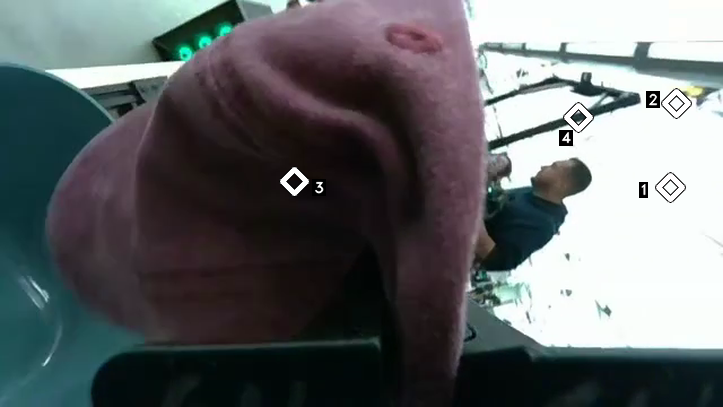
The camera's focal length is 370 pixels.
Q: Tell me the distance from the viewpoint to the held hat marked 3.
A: approximately 3.8in
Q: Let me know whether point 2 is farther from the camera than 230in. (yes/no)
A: no
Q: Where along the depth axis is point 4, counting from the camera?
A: approximately 55.5in
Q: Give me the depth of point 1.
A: approximately 107.1in
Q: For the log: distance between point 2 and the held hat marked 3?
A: approximately 139.8in
